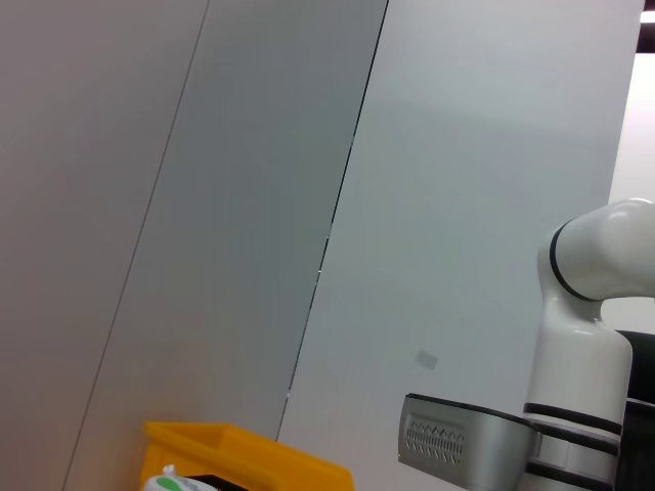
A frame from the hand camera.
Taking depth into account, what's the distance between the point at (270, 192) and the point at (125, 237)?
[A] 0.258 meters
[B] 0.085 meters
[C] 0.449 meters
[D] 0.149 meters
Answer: A
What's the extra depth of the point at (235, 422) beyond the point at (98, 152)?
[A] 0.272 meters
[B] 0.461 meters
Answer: A
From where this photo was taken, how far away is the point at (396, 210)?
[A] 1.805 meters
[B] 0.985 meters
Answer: B
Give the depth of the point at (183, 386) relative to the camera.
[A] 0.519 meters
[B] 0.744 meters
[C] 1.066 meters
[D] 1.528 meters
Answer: B
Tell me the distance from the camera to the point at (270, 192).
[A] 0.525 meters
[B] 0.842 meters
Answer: B
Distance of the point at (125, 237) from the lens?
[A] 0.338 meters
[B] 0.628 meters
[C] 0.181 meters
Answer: B
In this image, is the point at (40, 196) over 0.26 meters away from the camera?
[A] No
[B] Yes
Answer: B
